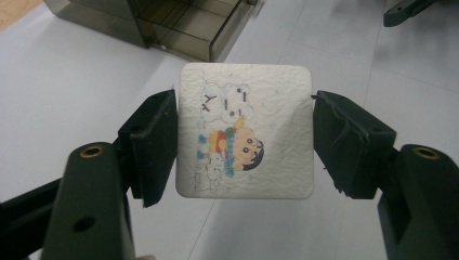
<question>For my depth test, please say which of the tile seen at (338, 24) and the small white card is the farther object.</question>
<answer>tile</answer>
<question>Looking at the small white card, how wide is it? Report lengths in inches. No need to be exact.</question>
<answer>2</answer>
